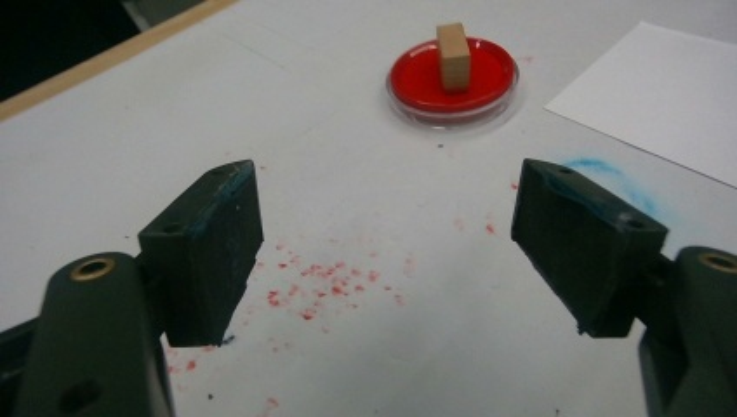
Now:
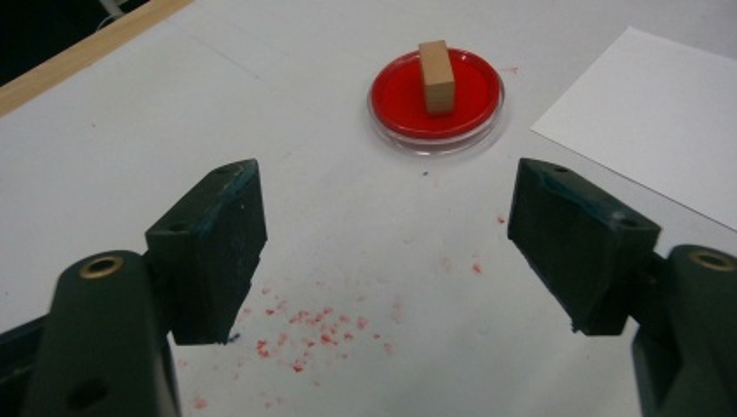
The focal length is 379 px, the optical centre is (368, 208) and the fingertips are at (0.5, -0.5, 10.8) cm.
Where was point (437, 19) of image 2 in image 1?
[455, 16]
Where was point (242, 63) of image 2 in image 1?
[268, 55]
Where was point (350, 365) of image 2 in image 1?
[360, 314]
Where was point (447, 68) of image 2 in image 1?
[464, 46]
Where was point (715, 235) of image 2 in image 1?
[734, 200]
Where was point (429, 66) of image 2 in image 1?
[446, 44]
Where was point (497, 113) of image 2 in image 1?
[512, 92]
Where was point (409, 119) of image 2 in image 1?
[425, 96]
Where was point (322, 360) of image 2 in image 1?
[332, 309]
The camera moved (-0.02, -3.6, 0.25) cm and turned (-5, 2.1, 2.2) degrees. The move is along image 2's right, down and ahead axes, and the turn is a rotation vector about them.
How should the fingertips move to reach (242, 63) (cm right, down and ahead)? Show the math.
In image 1: (268, 55)
Lens distortion: small
Corrected for the turn = (268, 55) rotated by (5, -2.1, -2.2) degrees = (242, 18)
Shift in y = 18 - 63 = -45 px
Pixels from centre = 18 - 208 = -190 px
Depth = (focal length * move down - pixels from centre * move ahead) / shift = (379 * (-3.6) - (-190) * 0.25) / (-45) = (-1364.4 - (-47.5)) / (-45) = -1316.9 / (-45) = 29.3 cm
Right of the camera ≈ -9.9 cm
Down from the camera ≈ -11.4 cm
From the fingertips = (right, down, depth) - fingertips = (-9.9, -11.4, 29.3) - (0.5, -0.5, 10.8) = (-10.4, -10.9, 18.5) cm
Between the fingers? no
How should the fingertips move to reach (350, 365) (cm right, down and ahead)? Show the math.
In image 1: (360, 314)
Lens distortion: small
Corrected for the turn = (360, 314) rotated by (5, -2.1, -2.2) degrees = (350, 280)
Shift in y = 280 - 365 = -85 px
Pixels from centre = 280 - 208 = 72 px
Depth = (focal length * move down - pixels from centre * move ahead) / shift = (379 * (-3.6) - 72 * 0.25) / (-85) = (-1364.4 - 18) / (-85) = -1382.4 / (-85) = 16.3 cm
Right of the camera = (x - centre x) * depth / focal length = (350 - 368) * 16.3 / 379 = -0.8 cm
Down from the camera = (y - centre y) * depth / focal length = (365 - 208) * 16.3 / 379 = 6.8 cm
From the fingertips = (right, down, depth) - fingertips = (-0.8, 6.8, 16.3) - (0.5, -0.5, 10.8) = (-1.3, 7.3, 5.5) cm
Between the fingers? no
